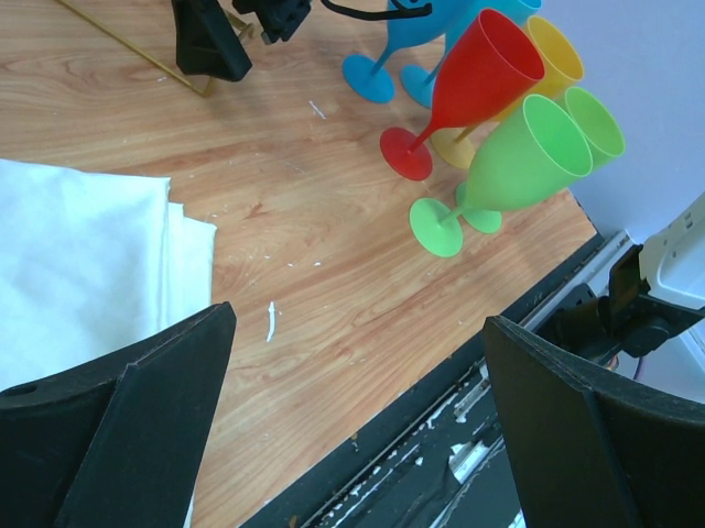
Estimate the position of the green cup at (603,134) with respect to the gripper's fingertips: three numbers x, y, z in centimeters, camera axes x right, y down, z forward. 24.8, -15.4, 28.3
